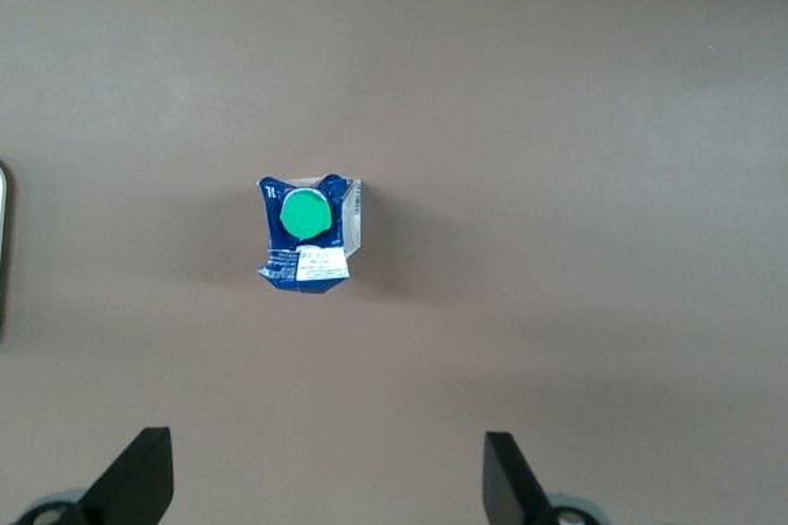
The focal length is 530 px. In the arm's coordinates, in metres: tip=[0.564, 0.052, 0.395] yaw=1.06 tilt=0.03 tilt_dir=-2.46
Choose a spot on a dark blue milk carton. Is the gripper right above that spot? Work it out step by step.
Dark blue milk carton: at (306, 232)
Spot straight below the gripper: (365, 269)
Error right in the image: about -0.033 m
Error up in the image: about 0.053 m
Image right, in the arm's axes = (cos(yaw), sin(yaw)) = (cos(1.06), sin(1.06)) = (0.489, 0.872)
Image up, in the arm's axes = (-sin(yaw), cos(yaw)) = (-0.872, 0.489)
Move = error right * image right + error up * image up = -0.033 * (0.489, 0.872) + 0.053 * (-0.872, 0.489) = (-0.062, -0.003) m
New position = tip + move = (0.564, 0.052) + (-0.062, -0.003) = (0.502, 0.049) m
Distance to move = sqrt((-0.062)^2 + (-0.003)^2) = 0.062 m
Lined up (within 0.02 m)? 0.062 >= 0.02, so no
